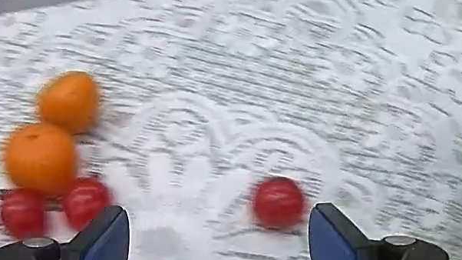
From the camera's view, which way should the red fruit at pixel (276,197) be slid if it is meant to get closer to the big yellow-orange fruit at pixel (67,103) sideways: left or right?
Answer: left
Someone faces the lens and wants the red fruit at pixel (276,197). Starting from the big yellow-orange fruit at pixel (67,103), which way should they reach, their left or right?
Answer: left
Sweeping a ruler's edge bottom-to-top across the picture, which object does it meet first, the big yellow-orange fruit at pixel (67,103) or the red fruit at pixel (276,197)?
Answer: the red fruit
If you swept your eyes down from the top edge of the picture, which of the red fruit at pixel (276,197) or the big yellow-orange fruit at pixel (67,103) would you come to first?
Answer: the big yellow-orange fruit
